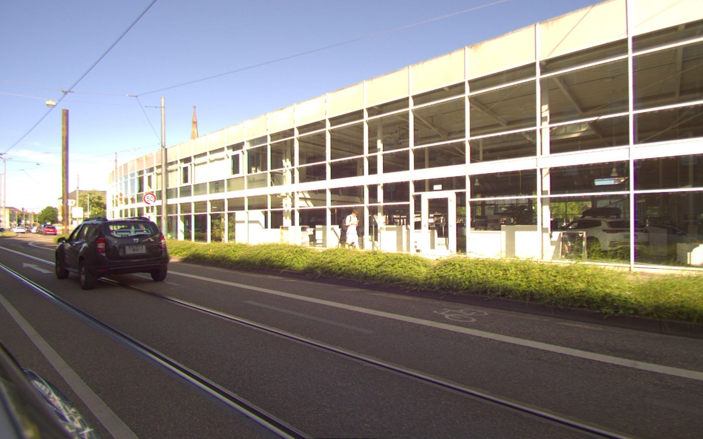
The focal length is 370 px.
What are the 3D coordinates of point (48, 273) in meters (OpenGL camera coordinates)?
(-9.47, -1.69, -11.61)

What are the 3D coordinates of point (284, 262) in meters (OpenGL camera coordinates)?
(-1.82, -1.28, -10.82)

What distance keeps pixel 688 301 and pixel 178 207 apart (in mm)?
29860

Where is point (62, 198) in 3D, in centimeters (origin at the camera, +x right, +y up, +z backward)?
(-2777, 185, -3572)

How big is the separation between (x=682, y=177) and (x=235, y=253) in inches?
1351

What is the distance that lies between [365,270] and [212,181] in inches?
680

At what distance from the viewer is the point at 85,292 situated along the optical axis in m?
8.00

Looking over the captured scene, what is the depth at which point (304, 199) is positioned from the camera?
21.9 metres

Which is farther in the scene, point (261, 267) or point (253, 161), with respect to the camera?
point (253, 161)

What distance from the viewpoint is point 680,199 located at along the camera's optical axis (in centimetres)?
3002

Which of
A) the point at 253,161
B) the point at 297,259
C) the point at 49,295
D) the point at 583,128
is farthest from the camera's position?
the point at 253,161

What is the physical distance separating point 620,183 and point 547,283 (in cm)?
3122

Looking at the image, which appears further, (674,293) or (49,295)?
(49,295)

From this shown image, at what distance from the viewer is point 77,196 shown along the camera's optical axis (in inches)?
1824

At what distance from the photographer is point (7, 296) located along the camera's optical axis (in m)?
7.68

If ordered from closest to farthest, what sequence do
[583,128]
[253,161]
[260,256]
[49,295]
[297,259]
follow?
[49,295]
[297,259]
[260,256]
[583,128]
[253,161]

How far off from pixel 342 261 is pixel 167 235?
415 cm

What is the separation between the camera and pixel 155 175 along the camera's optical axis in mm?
29406

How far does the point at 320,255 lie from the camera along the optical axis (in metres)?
9.97

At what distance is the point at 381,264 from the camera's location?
8.68 meters

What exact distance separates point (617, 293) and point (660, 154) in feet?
18.5

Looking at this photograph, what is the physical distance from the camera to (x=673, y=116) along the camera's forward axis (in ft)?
59.2

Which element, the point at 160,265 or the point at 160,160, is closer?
the point at 160,265
